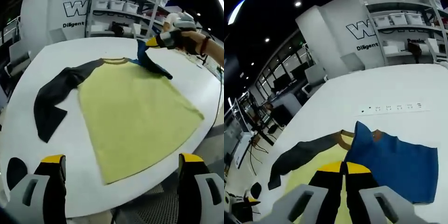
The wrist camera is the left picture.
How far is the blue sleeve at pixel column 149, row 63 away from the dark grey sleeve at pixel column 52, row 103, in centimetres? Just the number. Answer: 38.2
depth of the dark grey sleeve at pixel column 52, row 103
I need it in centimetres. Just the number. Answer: 23.0
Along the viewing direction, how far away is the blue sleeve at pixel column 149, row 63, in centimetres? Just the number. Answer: 35.5
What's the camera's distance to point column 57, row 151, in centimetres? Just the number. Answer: 16.4
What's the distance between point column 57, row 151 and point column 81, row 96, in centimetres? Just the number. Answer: 15.5
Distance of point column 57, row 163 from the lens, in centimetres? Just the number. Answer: 8.0
